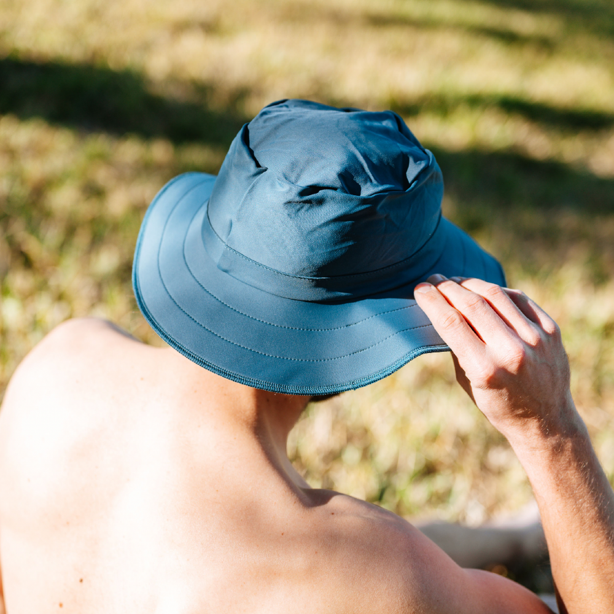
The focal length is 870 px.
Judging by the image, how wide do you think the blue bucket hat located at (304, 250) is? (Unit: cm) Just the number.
26.0
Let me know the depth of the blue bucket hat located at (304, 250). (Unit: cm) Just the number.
69.7
